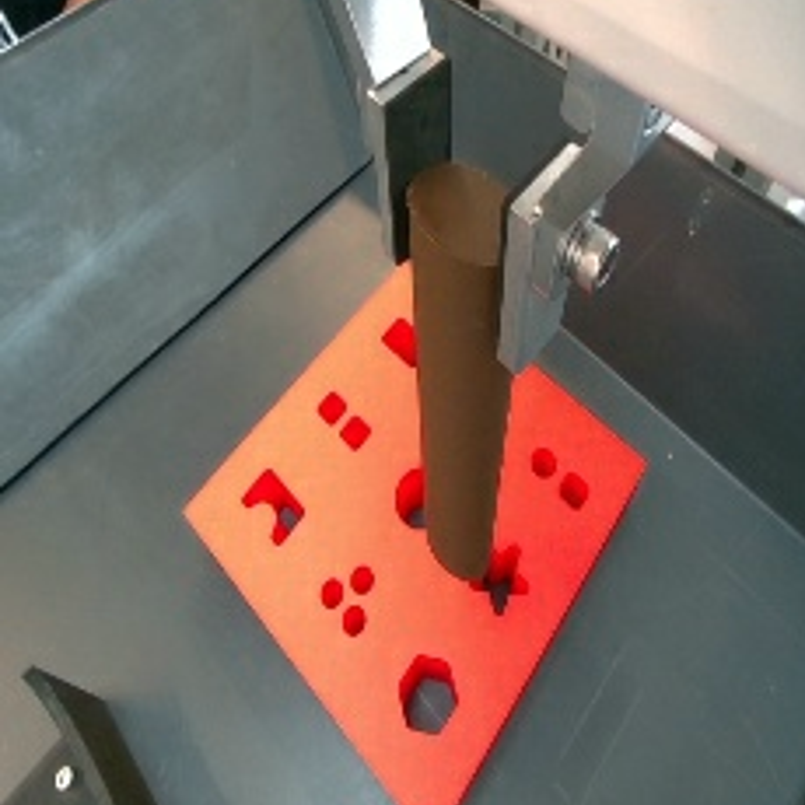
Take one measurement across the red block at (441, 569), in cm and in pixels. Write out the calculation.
Physical size ~ 22.8 cm
Edge pixels: (264, 420), (542, 655)
Size in the image = sqrt((542 - 264)**2 + (655 - 420)**2) = 364 px
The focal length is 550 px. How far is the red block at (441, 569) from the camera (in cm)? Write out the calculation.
Distance = focal length * physical size / size in the image = 550 * 22.8 / 364 = 34.5 cm
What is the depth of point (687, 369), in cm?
42.3
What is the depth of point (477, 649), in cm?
33.0
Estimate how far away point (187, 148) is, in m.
0.500
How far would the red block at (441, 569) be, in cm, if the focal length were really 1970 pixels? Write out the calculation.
Distance = focal length * physical size / size in the image = 1970 * 22.8 / 364 = 123.4 cm
